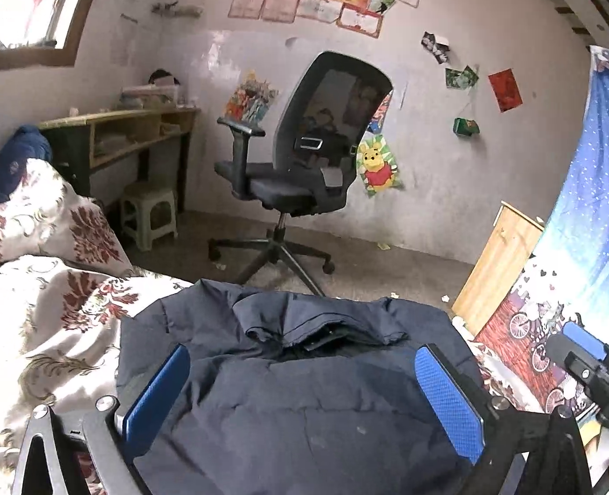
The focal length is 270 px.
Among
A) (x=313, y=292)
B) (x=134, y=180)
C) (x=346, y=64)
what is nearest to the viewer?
(x=346, y=64)

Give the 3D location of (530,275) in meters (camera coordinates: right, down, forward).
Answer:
(0.856, 0.085, 0.755)

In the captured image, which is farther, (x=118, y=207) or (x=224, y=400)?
(x=118, y=207)

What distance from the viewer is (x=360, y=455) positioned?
16.5 cm

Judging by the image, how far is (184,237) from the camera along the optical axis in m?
1.428

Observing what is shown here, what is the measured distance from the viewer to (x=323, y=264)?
1.538m

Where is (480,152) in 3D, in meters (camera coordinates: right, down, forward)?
(1.382, -0.775, 1.718)

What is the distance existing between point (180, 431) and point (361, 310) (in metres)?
0.304

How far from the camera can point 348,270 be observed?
155.5cm

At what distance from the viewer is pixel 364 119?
3.148 feet

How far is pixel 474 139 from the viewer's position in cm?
166.9

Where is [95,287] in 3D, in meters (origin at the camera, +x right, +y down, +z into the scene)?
(-0.375, 0.064, 0.376)

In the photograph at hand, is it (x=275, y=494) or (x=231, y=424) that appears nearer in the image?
(x=275, y=494)

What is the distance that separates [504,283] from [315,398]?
133.1 centimetres

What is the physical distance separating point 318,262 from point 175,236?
2.727 feet

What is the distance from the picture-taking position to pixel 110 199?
4.078 feet

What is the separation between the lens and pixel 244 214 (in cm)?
182.2

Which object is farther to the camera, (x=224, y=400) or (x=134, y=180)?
(x=134, y=180)

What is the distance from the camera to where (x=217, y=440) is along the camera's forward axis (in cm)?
18.6

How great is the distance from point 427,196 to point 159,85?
6.475ft

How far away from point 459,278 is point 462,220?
49.5cm

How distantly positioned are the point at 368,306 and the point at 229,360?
0.238m

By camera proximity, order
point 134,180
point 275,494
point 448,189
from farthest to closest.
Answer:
point 448,189 → point 134,180 → point 275,494
